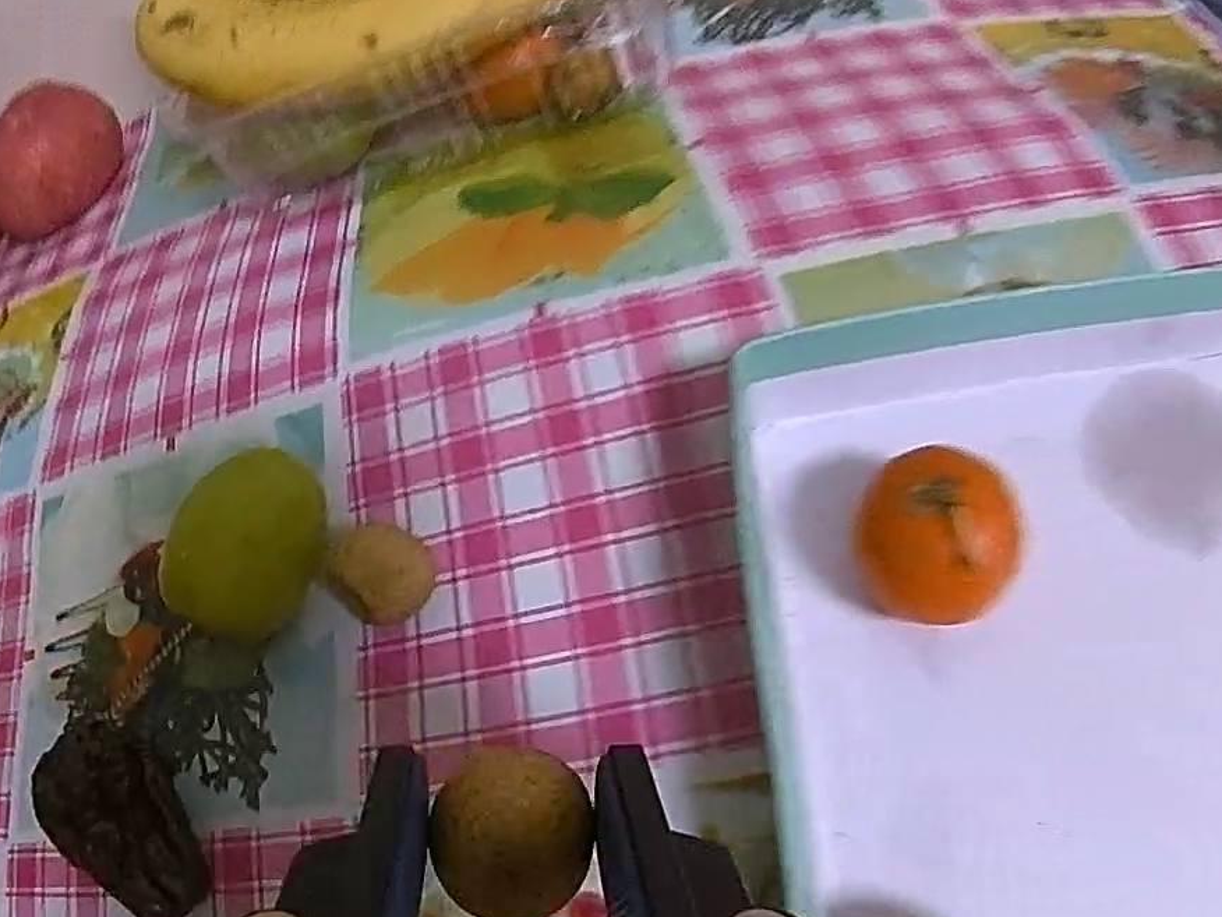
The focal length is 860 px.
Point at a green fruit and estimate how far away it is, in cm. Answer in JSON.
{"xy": [244, 546], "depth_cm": 19.1}
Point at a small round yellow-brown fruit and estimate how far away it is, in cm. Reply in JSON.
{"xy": [508, 829], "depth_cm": 11.1}
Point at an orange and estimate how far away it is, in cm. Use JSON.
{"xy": [935, 528], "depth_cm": 14.2}
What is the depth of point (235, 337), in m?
0.26
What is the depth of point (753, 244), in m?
0.21
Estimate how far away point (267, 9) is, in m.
0.24
